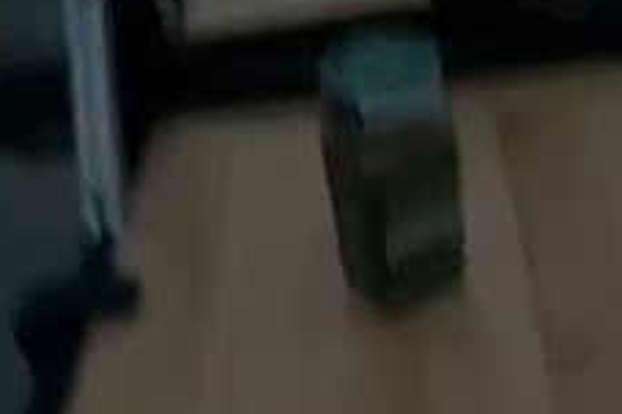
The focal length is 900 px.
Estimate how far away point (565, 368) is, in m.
0.343
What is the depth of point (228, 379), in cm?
37.7
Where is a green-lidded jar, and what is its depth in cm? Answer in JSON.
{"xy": [387, 122], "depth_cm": 32.2}
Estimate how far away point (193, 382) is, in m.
0.380
